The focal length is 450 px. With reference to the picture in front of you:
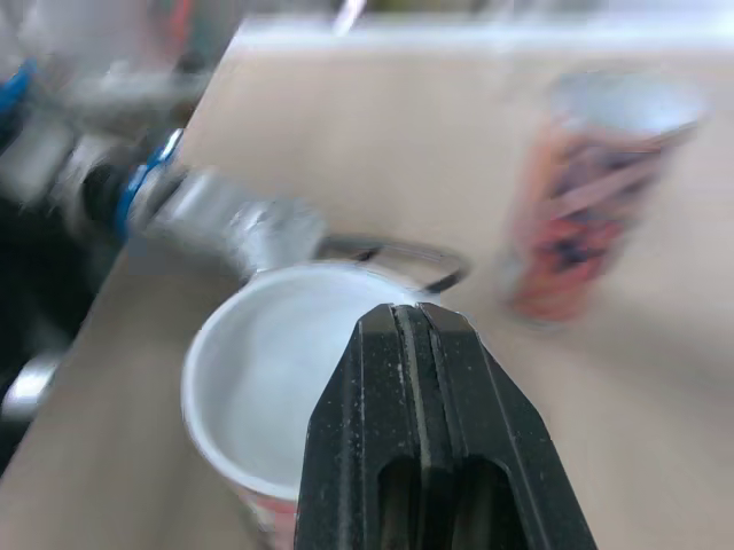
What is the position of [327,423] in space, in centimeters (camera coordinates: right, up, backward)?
(-0.5, -2.0, -6.1)

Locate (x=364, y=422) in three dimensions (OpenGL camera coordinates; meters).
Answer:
(0.000, -0.019, -0.059)

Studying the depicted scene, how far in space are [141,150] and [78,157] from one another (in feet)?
0.13

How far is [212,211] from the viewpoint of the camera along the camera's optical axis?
288 mm

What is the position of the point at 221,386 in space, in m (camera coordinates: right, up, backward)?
(-0.039, -0.030, -0.120)

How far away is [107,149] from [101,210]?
0.147ft

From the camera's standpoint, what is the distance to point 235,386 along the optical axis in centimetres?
12.2

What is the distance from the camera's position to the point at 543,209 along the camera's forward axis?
0.24m

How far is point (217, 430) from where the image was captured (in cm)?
11.4

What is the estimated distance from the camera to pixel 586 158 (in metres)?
0.21

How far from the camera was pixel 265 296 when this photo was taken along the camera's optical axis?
0.13 m

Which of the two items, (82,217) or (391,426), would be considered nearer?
(391,426)

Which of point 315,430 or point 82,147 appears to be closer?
point 315,430

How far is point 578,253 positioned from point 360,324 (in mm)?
214

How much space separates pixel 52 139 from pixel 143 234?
3.80 inches

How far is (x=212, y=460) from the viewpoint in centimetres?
10.6

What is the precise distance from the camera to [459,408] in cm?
6.1

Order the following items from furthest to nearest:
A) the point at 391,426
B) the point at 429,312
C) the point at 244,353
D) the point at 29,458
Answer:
the point at 29,458, the point at 244,353, the point at 429,312, the point at 391,426

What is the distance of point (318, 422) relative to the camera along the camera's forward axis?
61 millimetres

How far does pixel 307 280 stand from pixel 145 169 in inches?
8.78

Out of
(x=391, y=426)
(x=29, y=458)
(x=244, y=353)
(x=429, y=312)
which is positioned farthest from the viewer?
(x=29, y=458)

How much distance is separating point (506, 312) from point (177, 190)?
9.52 inches

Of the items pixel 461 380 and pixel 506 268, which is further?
pixel 506 268
